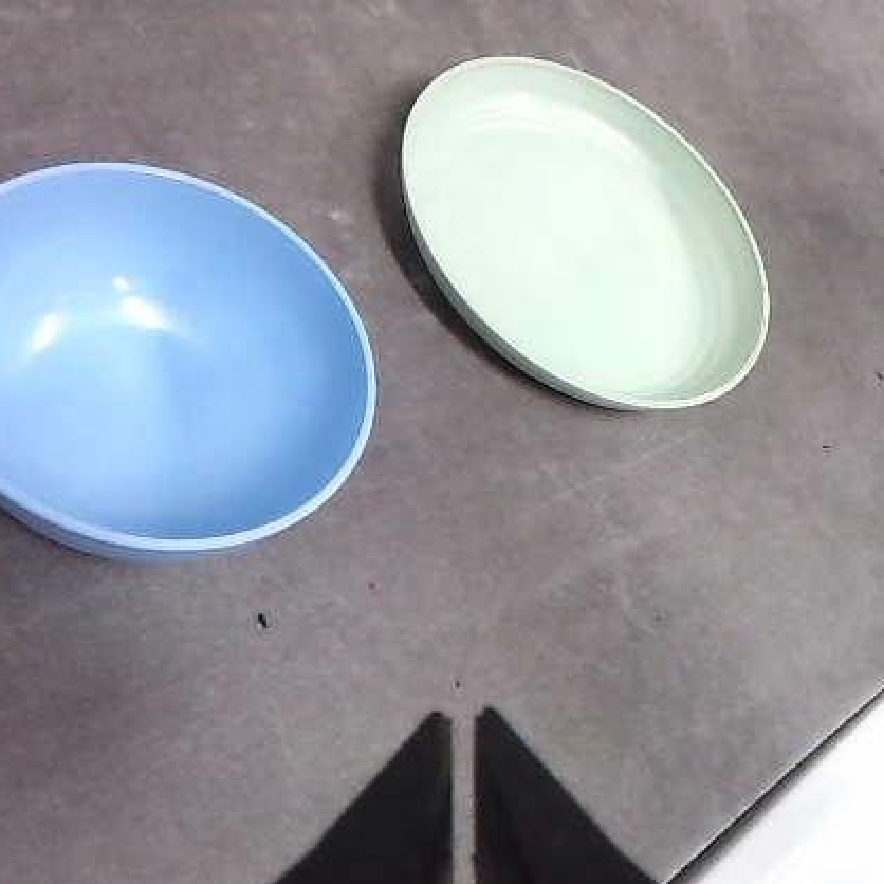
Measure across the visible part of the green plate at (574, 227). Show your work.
Real size ≈ 19.9 cm
Opposite edges: (429, 84), (731, 386)
Apparent size = √((731 − 429)² + (386 − 84)²) = 427 px
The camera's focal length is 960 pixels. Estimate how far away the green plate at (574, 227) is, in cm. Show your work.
Distance from the camera = focal length × real size / apparent size = 960 × 19.9 / 427 = 44.7 cm
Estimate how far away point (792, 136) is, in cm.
62.0
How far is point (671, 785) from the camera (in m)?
0.37
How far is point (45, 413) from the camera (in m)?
0.32
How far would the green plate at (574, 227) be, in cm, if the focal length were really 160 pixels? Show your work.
Distance from the camera = focal length × real size / apparent size = 160 × 19.9 / 427 = 7.5 cm
